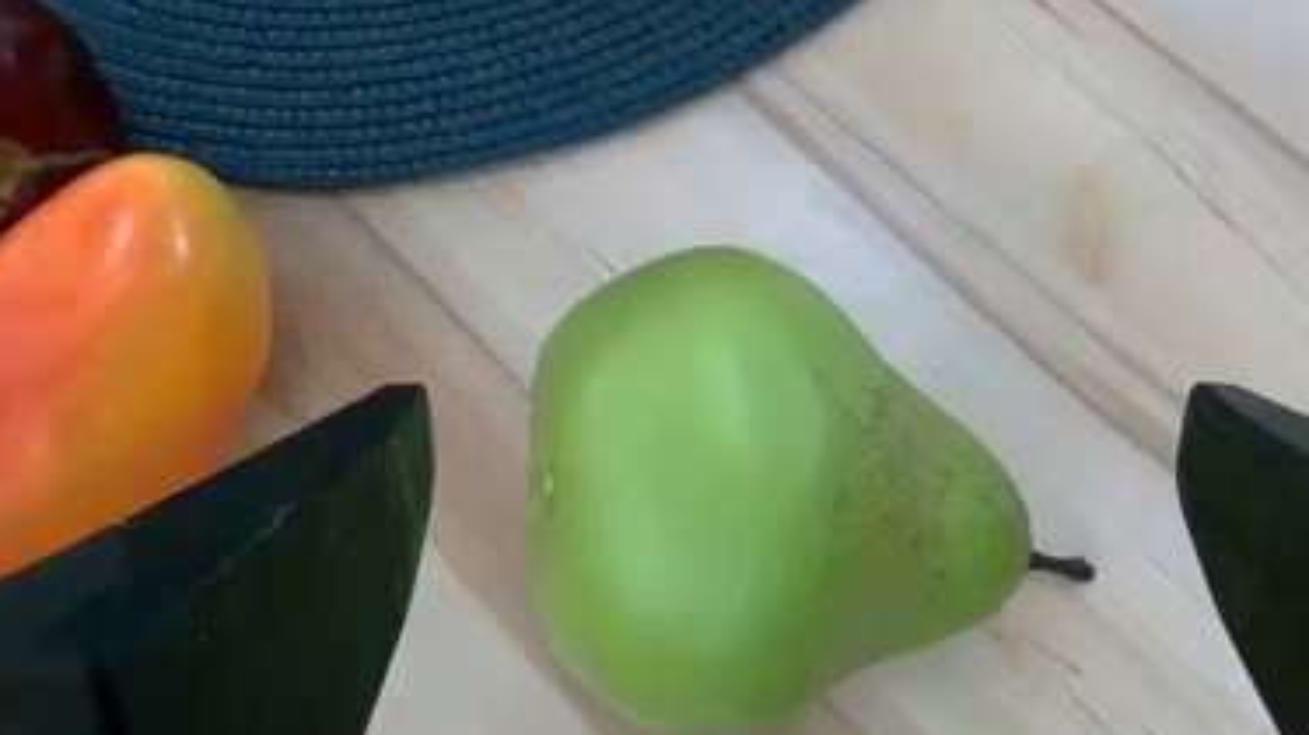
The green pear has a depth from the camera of 0.16 m.
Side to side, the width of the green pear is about 0.07 m.
